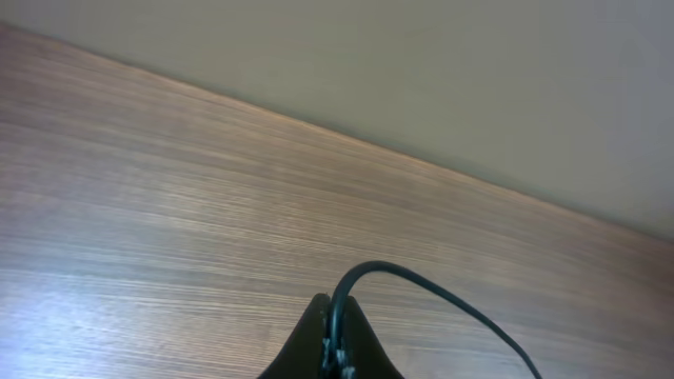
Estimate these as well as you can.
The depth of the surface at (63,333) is 293 mm.
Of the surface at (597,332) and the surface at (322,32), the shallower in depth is the surface at (322,32).
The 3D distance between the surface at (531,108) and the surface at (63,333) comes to 574 mm.
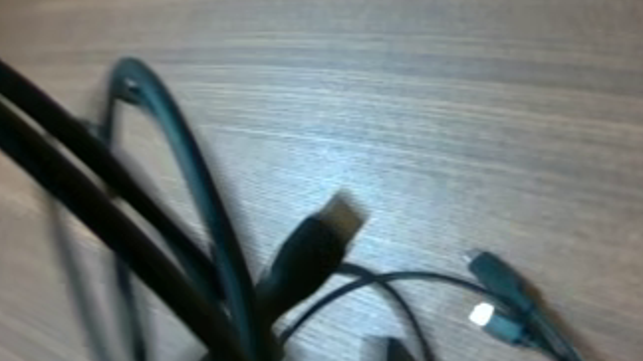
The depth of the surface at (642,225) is 261 mm.
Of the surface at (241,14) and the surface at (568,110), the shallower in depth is the surface at (568,110).
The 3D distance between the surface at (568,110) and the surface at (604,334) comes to 99 mm.
